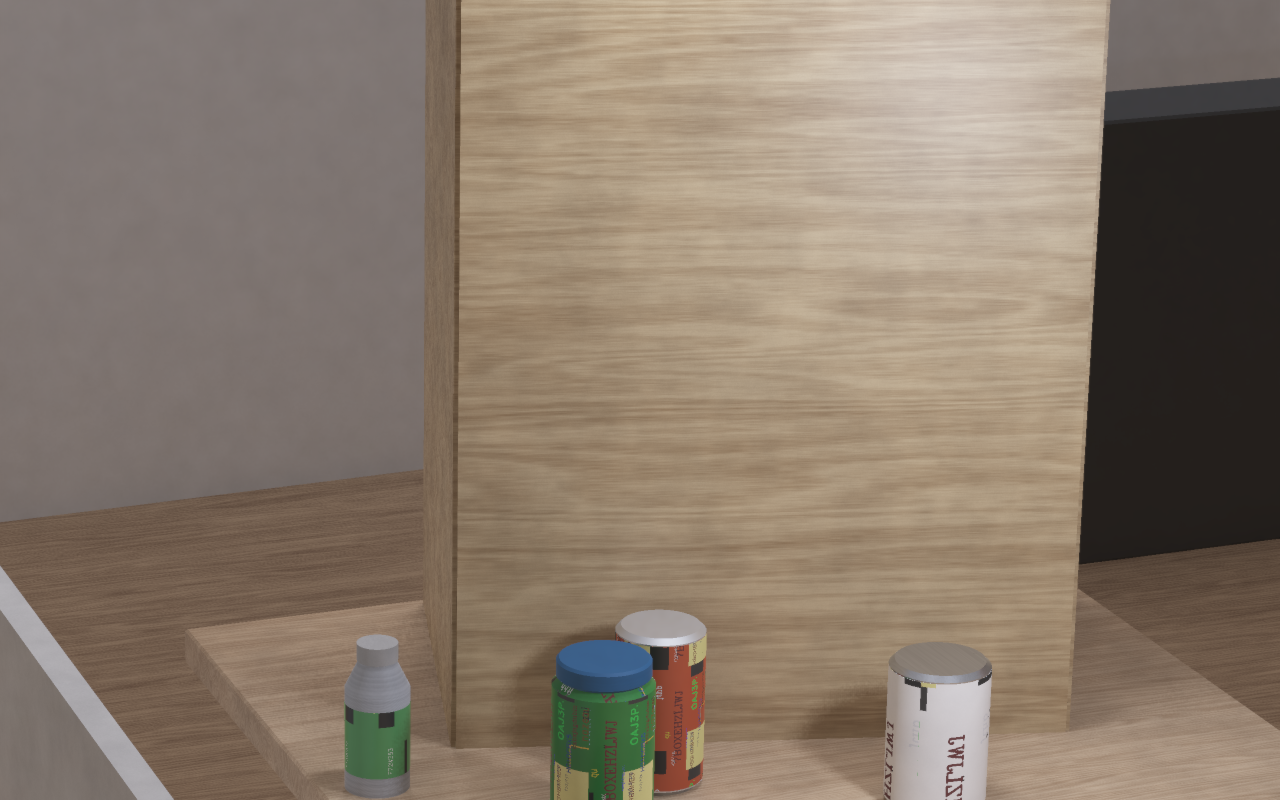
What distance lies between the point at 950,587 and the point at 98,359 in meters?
2.70

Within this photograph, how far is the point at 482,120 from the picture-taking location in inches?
114.90

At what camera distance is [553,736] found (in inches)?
114.30

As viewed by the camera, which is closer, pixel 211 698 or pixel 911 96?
pixel 911 96

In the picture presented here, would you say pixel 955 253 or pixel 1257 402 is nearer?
pixel 955 253

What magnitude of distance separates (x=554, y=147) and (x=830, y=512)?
0.35 m

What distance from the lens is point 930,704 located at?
9.615 feet

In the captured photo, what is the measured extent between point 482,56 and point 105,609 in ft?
8.22

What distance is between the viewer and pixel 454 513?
3.01 metres

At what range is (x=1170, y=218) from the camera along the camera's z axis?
5411 millimetres

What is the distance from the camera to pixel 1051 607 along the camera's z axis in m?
3.09

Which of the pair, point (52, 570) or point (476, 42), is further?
point (52, 570)

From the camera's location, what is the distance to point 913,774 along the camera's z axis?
2952 mm

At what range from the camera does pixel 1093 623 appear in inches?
131.45

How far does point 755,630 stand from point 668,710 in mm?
129

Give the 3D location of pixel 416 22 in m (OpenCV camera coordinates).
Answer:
(-0.305, -0.515, 5.635)

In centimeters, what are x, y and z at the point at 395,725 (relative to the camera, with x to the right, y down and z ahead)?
(-17.5, 23.4, 296.2)
